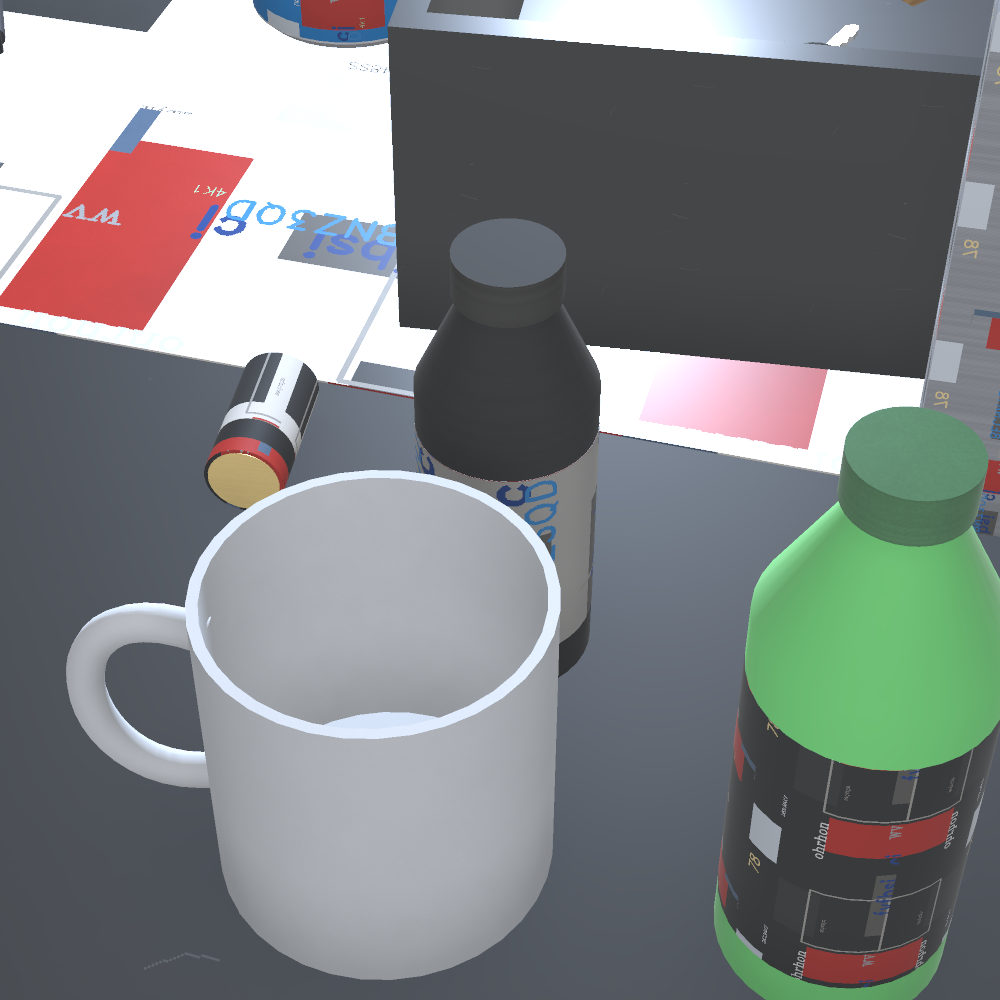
<question>Please estimate how far the bottle near x=517, y=401 lies from the mug near x=362, y=650. I need it in centimeters.</question>
<answer>8.9 centimeters</answer>
<question>Between the battery near x=262, y=430 and the point at x=752, y=979, what's the distance? I need it in centimeters.</question>
<answer>23.7 centimeters</answer>
<question>What's the z-distance of the bottle near x=517, y=401 from the camera? I need it in centimeters.</question>
<answer>53.6 centimeters</answer>
<question>how far away is the mug near x=362, y=650 from the camera in this shot
I need it in centimeters.</question>
<answer>57.5 centimeters</answer>
<question>Given 100 centimeters, is the battery near x=262, y=430 nearer the camera than that? Yes or no?</question>
<answer>yes</answer>
<question>Does the point at x=854, y=170 fall at a range of less than 200 centimeters from the camera? Yes or no?</question>
<answer>yes</answer>
